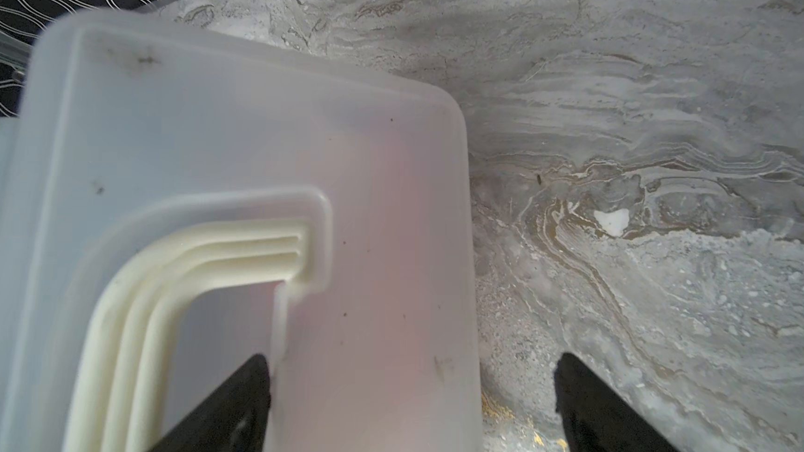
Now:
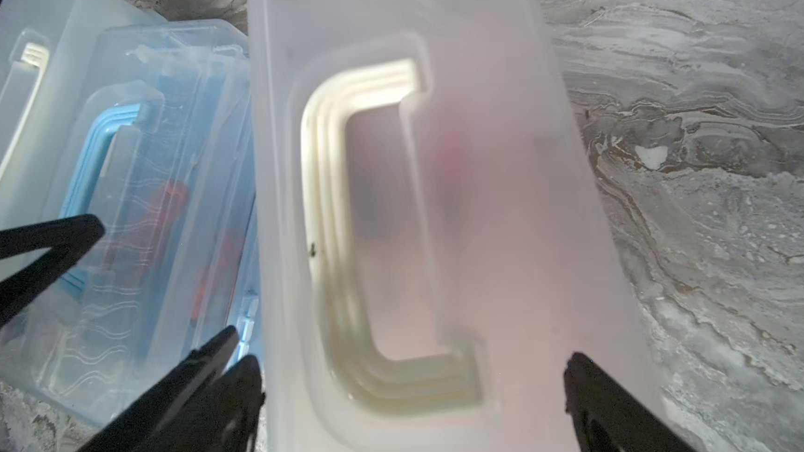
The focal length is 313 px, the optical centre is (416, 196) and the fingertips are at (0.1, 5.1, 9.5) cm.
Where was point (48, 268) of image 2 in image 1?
out of view
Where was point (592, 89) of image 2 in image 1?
[541, 150]
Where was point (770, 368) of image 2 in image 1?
out of view
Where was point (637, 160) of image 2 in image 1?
[598, 227]
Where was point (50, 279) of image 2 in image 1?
out of view
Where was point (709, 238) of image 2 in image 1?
[685, 312]
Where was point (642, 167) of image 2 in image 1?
[604, 235]
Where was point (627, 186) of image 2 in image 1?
[590, 258]
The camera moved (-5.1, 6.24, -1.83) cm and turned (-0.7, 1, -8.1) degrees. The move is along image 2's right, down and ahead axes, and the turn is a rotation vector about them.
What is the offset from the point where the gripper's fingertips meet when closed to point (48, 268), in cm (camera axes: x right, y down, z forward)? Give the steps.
Match in image 1: out of view, so can't triangulate
Estimated depth ≈ 13.5 cm
Right of the camera ≈ -15.9 cm
Down from the camera ≈ 2.9 cm
Offset = (right, down, depth) - fingertips = (-15.9, 2.9, 13.5) - (0.1, 5.1, 9.5) = (-16.0, -2.2, 4.0) cm
Would the fingertips close on that exact spot? no
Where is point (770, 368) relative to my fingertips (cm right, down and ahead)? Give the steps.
Match in image 1: out of view, so can't triangulate
Estimated depth ≈ 20.0 cm
Right of the camera ≈ 22.7 cm
Down from the camera ≈ 10.3 cm
Offset = (right, down, depth) - fingertips = (22.7, 10.3, 20.0) - (0.1, 5.1, 9.5) = (22.6, 5.2, 10.5) cm
Would the fingertips close on that exact spot? no
